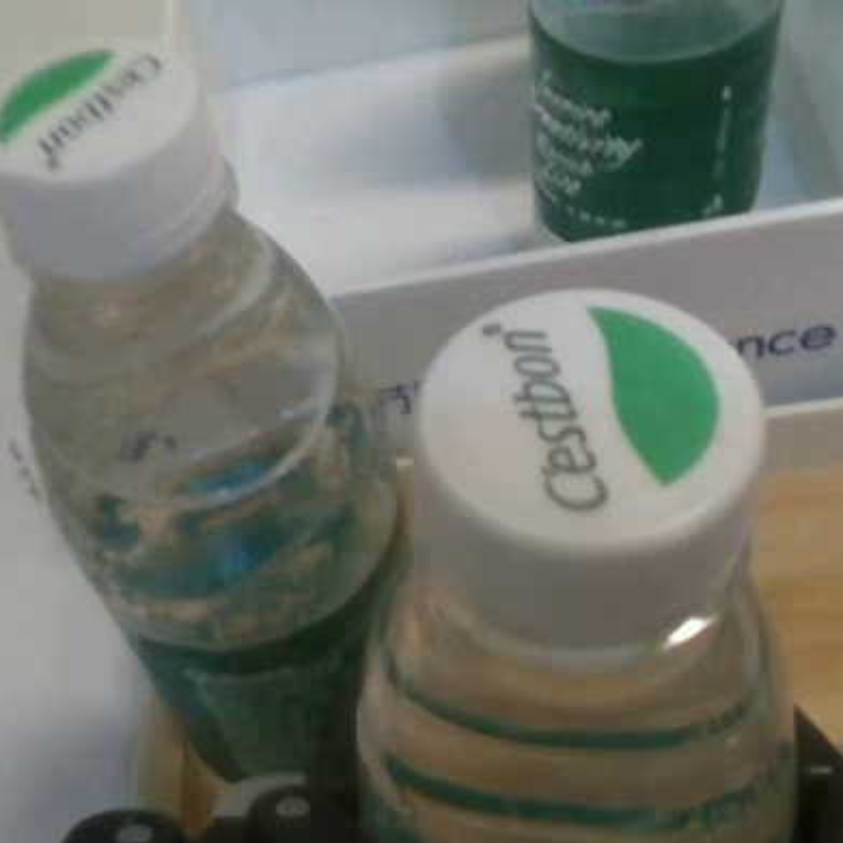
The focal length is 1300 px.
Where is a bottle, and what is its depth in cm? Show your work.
Pixel: (216, 468)
Edges: (45, 483), (349, 356)
Span in the image = sqrt((349 - 45)^2 + (483 - 356)^2) = 329 px
True span ≈ 5.4 cm
Distance = focal length * true span / span in the image = 1300 * 5.4 / 329 = 21.3 cm
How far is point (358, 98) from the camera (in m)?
0.463
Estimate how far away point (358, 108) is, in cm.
46.0
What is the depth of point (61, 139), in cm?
17.0
